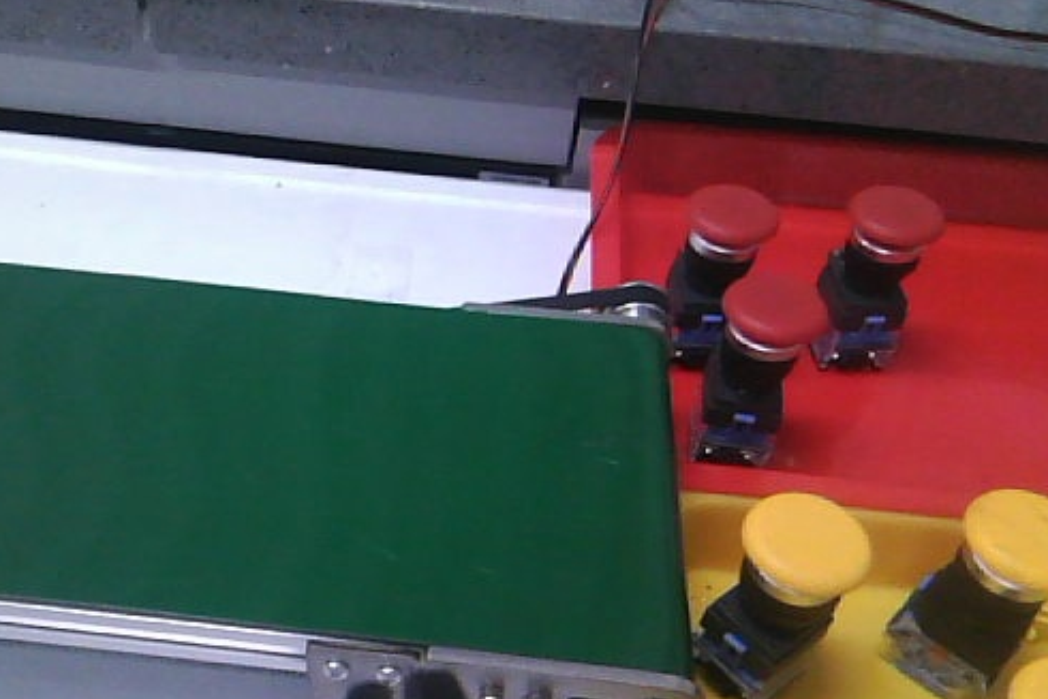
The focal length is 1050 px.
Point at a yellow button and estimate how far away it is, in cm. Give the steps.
Location: (800, 539)
Edge pixels: (763, 501), (851, 588)
Size in the image = √((851 - 763)² + (588 - 501)²) = 124 px
Real size ≈ 3.6 cm
Depth = focal length · real size / size in the image = 1050 · 3.6 / 124 = 30.5 cm
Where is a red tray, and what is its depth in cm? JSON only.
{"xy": [978, 407], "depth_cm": 46.3}
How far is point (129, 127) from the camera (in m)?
0.591
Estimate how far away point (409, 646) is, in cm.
29.9
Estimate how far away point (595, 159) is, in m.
0.538
